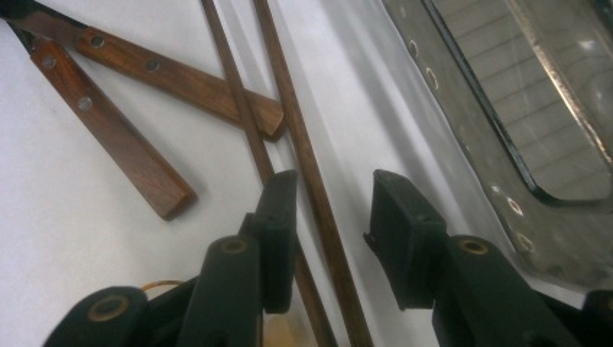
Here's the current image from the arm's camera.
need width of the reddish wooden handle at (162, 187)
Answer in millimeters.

Somewhere near 14 millimeters.

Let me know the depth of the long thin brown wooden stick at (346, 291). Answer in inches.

It's 4.8 inches away.

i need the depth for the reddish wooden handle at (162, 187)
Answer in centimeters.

Looks like 12.5 centimeters.

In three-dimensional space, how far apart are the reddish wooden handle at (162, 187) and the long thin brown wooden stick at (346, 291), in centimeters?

My estimate is 8.3 centimeters.

